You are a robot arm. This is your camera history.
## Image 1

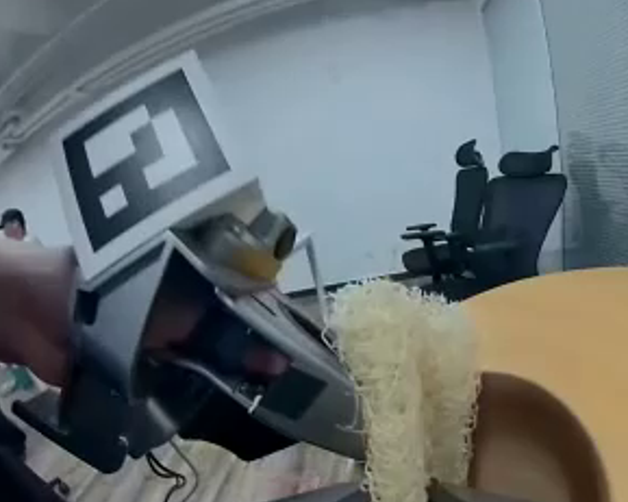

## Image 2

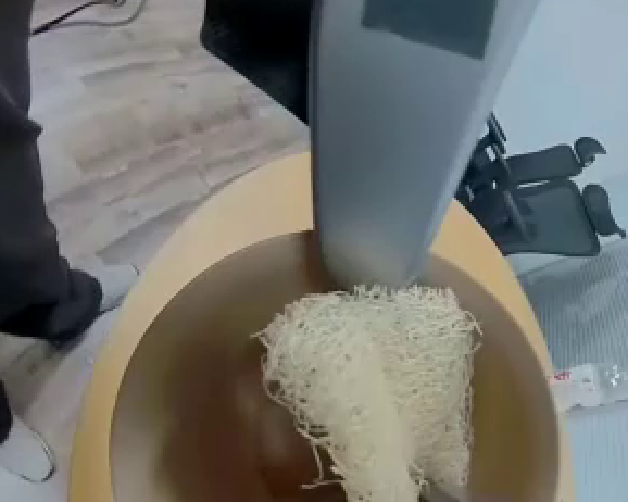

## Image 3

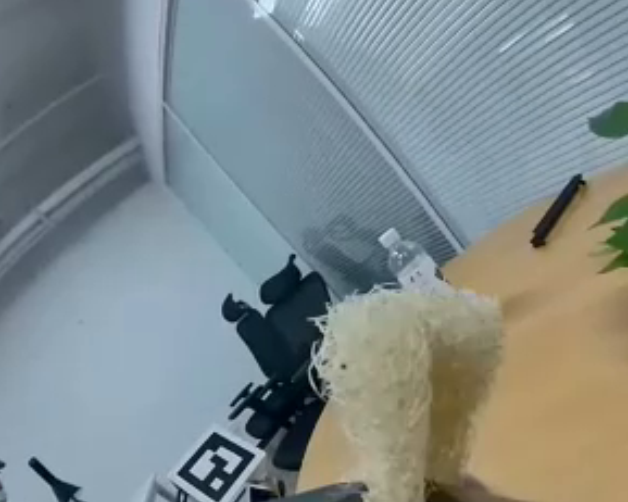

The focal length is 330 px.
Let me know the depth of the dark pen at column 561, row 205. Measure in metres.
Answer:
About 0.58 m
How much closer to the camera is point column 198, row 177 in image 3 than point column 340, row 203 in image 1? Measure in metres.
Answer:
0.61 m
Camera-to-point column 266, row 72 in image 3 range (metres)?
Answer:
About 1.38 m
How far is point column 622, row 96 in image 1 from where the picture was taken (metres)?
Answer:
About 0.96 m
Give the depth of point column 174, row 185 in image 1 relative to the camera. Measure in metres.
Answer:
About 0.11 m
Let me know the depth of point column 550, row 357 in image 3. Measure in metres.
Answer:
About 0.31 m
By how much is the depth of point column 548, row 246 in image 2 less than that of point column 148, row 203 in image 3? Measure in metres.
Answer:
1.99 m
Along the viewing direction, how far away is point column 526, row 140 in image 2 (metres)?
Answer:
About 2.41 m
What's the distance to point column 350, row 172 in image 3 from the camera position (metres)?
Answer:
About 1.39 m
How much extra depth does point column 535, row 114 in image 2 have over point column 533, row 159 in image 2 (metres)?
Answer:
About 0.37 m
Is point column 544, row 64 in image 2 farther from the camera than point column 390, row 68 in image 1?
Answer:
No
